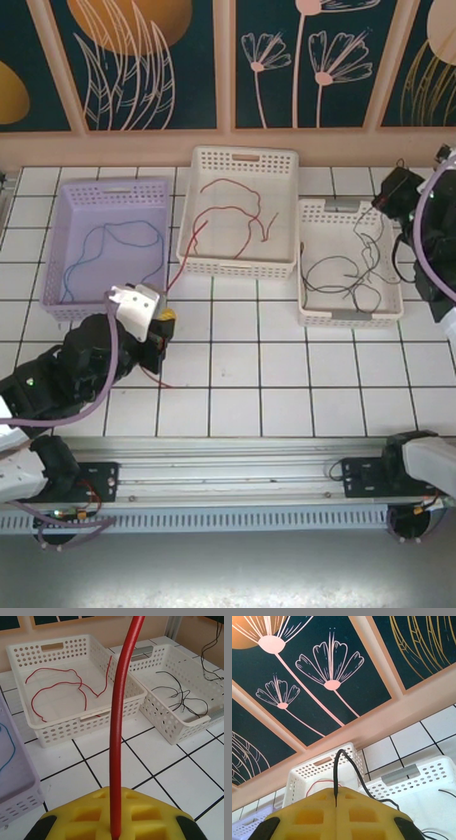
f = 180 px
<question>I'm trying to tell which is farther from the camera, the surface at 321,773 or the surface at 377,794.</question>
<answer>surface at 321,773</answer>
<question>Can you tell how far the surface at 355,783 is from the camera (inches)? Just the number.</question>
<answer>21.4</answer>
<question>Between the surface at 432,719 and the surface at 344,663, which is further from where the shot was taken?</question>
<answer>surface at 432,719</answer>
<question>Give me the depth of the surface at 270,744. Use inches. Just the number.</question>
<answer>23.0</answer>
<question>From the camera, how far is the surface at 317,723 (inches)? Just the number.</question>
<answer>21.9</answer>
